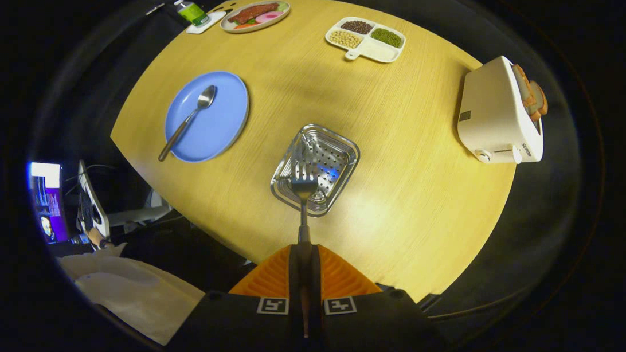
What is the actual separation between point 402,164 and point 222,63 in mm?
441

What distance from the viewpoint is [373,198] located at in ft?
0.943

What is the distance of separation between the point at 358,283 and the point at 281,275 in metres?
0.045

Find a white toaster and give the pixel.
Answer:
(497, 116)

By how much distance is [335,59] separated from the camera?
295 millimetres

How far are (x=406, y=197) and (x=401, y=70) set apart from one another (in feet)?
0.920

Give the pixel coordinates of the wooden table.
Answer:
(394,191)

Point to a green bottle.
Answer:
[191, 12]

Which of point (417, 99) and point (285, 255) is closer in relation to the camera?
point (285, 255)

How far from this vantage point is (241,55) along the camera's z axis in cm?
31.0

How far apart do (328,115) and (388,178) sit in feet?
0.498

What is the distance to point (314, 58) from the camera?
0.298 metres

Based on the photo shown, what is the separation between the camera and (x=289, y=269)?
0.101 m

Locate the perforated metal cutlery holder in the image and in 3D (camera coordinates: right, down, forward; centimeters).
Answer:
[331,159], at (2.7, -2.8, 27.8)

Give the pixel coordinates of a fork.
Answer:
[303, 187]

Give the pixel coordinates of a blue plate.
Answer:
(222, 122)

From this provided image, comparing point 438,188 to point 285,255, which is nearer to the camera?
point 285,255

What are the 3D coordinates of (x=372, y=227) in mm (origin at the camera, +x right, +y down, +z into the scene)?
(98, 97, 287)

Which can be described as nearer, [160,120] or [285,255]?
[285,255]

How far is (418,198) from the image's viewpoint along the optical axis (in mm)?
283

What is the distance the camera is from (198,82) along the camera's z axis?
11.29 inches

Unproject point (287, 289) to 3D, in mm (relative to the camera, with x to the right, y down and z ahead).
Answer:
(-13, 68, 80)

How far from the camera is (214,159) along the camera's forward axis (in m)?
0.306
